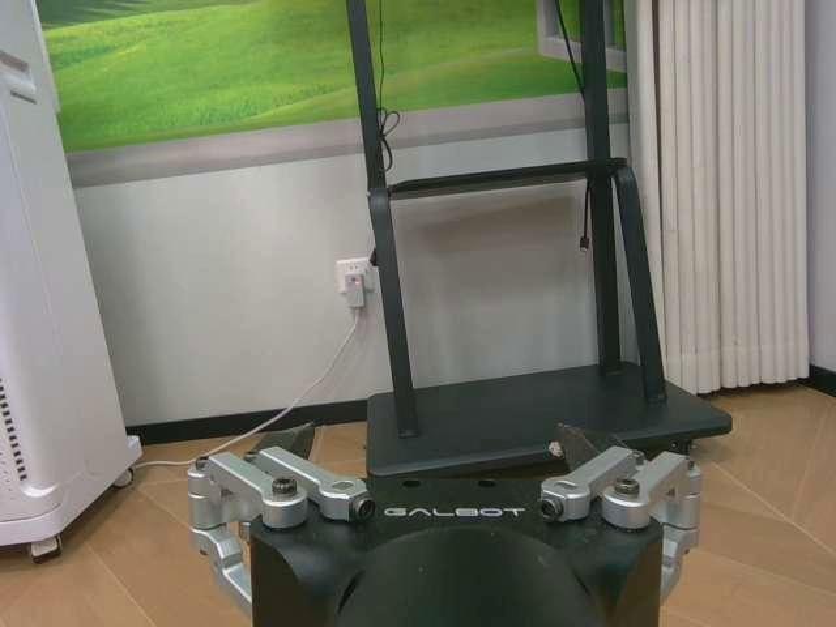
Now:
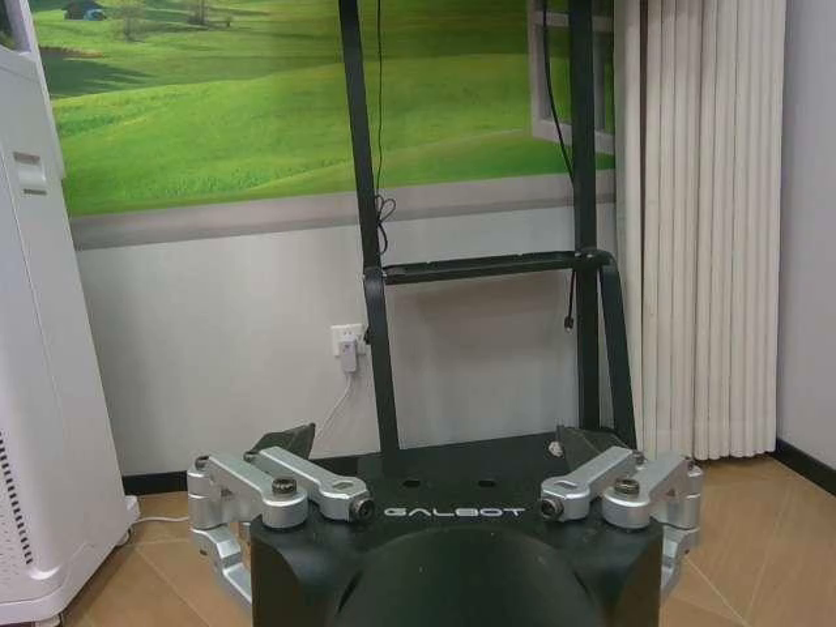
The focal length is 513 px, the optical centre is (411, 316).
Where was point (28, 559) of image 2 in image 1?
[22, 475]
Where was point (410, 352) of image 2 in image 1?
[419, 286]
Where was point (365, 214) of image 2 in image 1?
[367, 129]
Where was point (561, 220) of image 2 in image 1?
[571, 141]
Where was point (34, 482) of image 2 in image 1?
[26, 393]
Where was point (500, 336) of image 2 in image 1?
[513, 268]
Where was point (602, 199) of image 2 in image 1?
[615, 119]
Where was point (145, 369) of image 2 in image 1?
[146, 311]
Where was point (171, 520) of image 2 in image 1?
[175, 464]
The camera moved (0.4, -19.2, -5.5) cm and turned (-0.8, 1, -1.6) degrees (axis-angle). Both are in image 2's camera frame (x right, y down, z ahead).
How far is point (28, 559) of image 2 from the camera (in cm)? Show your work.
Match in image 1: (22, 475)
Lens distortion: small
Without the rotation = (22, 475) rotated by (0.8, -1, 1.6) degrees = (5, 458)
Disparity in y = 458 − 559 = -101 px
Pixels from centre = 458 − 316 = 142 px
Depth = (focal length × move down − pixels from centre × move ahead) / disparity = (513 × (-19.2) − 142 × (-5.5)) / (-101) = (-9849.6 − (-781)) / (-101) = -9068.6 / (-101) = 89.8 cm
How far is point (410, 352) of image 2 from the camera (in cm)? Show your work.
Match in image 1: (419, 286)
Lens distortion: small
Without the rotation = (419, 286) rotated by (0.8, -1, 1.6) degrees = (411, 279)
Disparity in y = 279 − 352 = -73 px
Pixels from centre = 279 − 316 = -37 px
Depth = (focal length × move down − pixels from centre × move ahead) / disparity = (513 × (-19.2) − (-37) × (-5.5)) / (-73) = (-9849.6 − 203.5) / (-73) = -10053.1 / (-73) = 137.7 cm
